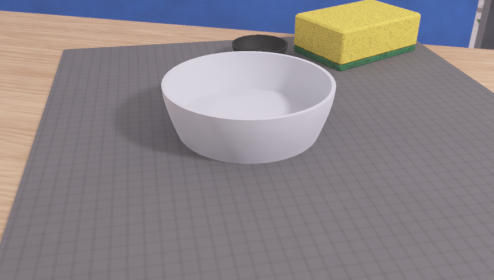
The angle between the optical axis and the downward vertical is 61°.
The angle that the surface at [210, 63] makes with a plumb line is 8°.
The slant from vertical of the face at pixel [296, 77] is 13°.
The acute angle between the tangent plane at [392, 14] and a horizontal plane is 0°.
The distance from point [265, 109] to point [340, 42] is 12.4cm.
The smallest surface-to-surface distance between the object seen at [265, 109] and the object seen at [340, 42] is 7.9cm.
